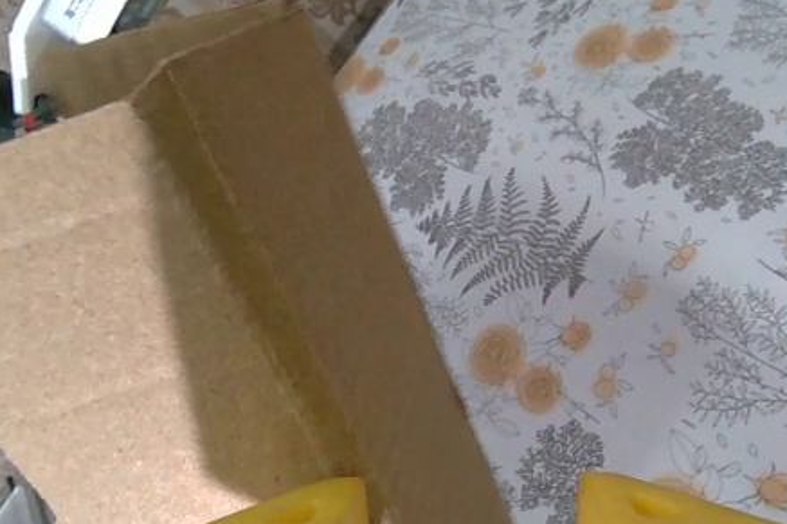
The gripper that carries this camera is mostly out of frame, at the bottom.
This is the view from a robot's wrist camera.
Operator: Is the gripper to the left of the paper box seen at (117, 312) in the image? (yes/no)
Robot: No
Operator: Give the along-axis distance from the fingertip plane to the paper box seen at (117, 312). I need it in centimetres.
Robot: Approx. 1.4 cm.
